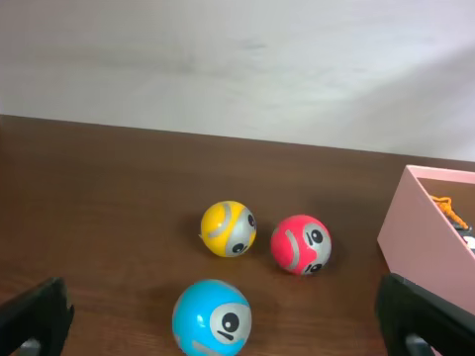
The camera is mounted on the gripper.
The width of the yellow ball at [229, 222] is 5.6 cm.
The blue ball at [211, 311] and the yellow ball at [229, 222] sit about 11.2 cm from each other.
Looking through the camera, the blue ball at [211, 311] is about 22.1 cm away.
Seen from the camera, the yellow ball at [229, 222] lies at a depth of 32.1 cm.
